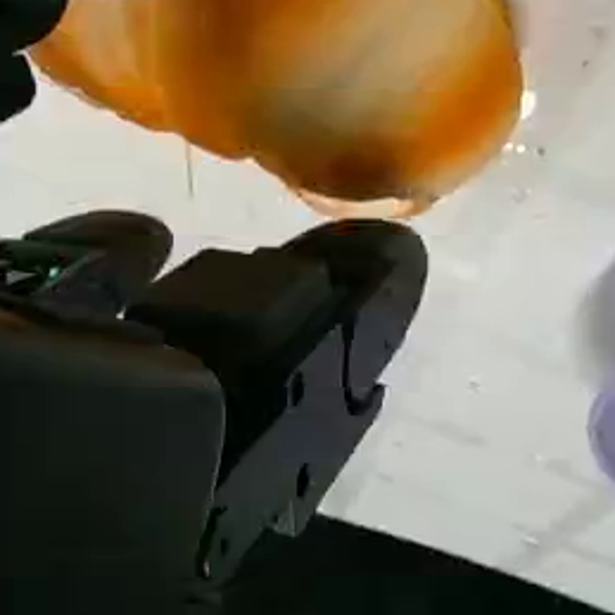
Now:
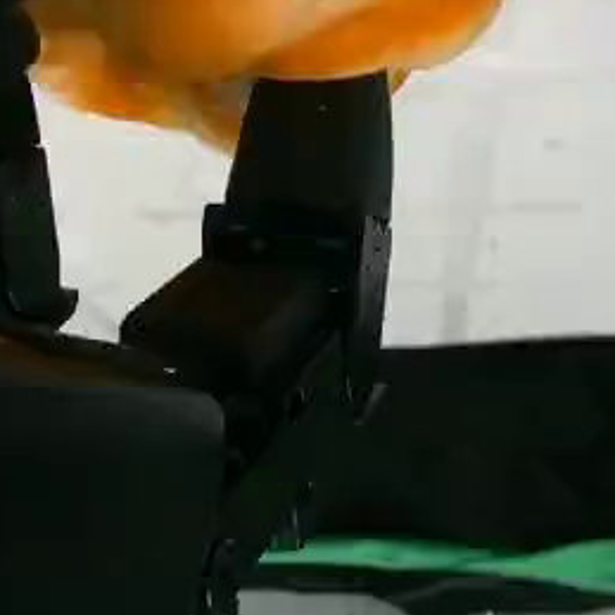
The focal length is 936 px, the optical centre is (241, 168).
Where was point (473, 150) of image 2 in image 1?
[413, 366]
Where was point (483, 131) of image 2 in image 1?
[425, 354]
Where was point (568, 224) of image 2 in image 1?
[467, 451]
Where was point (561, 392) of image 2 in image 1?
[415, 608]
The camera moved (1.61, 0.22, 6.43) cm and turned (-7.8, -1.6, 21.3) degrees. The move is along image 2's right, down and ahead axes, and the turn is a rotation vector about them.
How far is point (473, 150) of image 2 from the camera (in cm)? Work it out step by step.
In image 1: (413, 366)
Lens distortion: small
Without the rotation = (413, 366) rotated by (7.8, 1.6, -21.3) degrees = (474, 160)
Disparity in y = 160 - 150 = 10 px
Pixels from centre = 160 - 168 = -8 px
Depth = (focal length * move down - pixels from centre * move ahead) / disparity = (936 * 0.22 - (-8) * 6.43) / 10 = (205.92 - (-51.44)) / 10 = 257.36 / 10 = 25.7 cm
